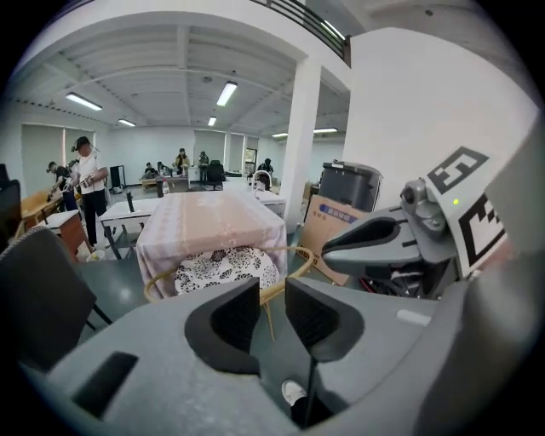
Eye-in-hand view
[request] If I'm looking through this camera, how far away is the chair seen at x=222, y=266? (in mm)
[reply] I'd estimate 541 mm.
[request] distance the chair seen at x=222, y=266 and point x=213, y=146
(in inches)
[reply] They're about 228.6 in apart.
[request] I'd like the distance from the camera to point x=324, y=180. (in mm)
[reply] About 1318 mm.
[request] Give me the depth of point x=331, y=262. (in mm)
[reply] Depth: 126 mm.
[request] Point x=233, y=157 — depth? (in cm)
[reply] 537.1 cm from the camera.
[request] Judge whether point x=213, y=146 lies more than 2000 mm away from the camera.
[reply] Yes
